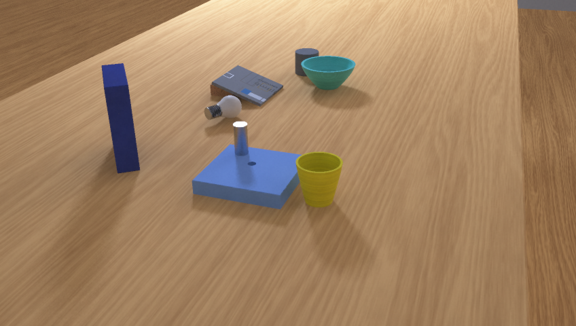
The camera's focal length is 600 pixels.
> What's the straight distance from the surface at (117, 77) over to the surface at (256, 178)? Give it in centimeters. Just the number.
19
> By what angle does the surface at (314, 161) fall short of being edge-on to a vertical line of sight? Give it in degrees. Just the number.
11
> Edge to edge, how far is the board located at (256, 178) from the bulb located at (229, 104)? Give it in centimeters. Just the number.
9
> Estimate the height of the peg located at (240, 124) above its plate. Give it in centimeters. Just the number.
3
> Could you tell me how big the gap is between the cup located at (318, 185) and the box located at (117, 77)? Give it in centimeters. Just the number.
18
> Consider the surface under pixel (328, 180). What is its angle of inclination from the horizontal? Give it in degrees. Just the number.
79
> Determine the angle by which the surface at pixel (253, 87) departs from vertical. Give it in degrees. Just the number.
73
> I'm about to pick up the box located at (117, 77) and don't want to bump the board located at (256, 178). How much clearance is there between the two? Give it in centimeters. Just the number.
8
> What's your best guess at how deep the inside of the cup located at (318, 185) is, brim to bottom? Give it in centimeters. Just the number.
4
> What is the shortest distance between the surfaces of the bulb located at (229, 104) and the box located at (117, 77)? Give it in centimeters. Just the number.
10
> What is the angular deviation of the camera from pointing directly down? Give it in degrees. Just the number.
63
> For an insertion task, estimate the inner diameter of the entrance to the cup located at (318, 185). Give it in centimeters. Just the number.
4
